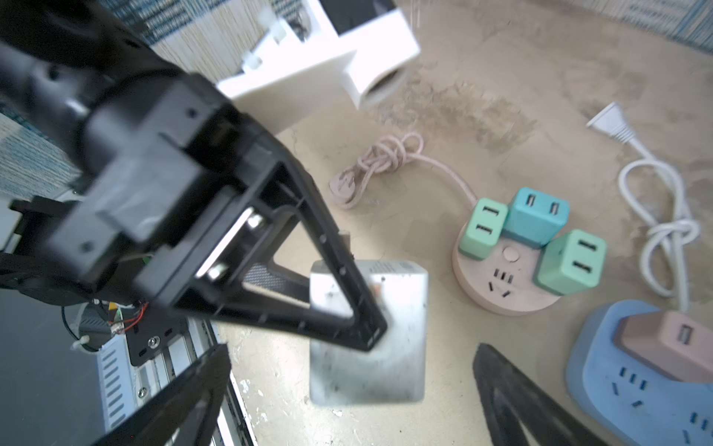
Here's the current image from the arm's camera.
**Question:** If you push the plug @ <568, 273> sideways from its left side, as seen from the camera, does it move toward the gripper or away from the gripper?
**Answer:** away from the gripper

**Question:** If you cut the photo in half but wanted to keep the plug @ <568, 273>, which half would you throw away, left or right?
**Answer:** left

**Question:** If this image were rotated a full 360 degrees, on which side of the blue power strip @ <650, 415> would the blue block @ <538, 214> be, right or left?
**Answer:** left

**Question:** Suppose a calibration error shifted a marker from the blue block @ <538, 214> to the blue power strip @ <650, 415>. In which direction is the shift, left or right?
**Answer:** right

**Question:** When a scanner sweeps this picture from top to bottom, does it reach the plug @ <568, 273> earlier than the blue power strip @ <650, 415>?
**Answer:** yes

